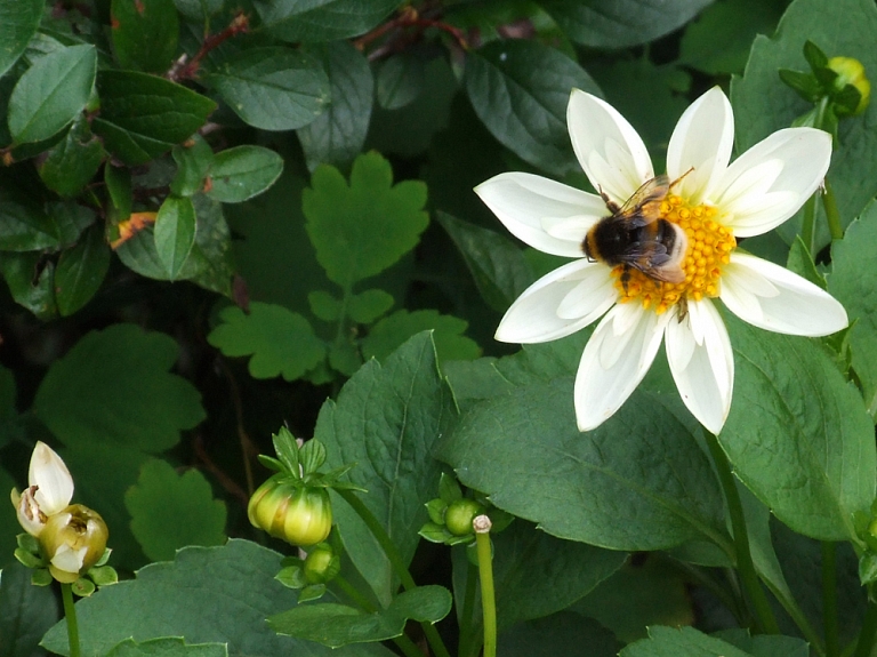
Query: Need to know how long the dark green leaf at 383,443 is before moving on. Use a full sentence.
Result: The maximum extent of the dark green leaf at 383,443 is roughly 5.2 cm.
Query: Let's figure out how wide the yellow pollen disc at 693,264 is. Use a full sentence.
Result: Side to side, the width of the yellow pollen disc at 693,264 is about 2.2 cm.
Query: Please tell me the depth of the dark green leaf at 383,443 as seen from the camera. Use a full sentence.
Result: The dark green leaf at 383,443 is at a depth of 29.3 cm.
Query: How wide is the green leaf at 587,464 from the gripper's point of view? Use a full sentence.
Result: To fit around the green leaf at 587,464, the fingers should spread 3.1 cm.
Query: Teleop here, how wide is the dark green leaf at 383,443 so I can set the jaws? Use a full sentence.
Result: The width across the dark green leaf at 383,443 works out to 2.5 cm.
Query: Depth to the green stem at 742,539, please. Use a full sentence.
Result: Relative to the camera, the green stem at 742,539 sits at a depth of 27.5 cm.
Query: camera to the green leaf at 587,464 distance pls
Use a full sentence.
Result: The depth of the green leaf at 587,464 is 27.7 cm.
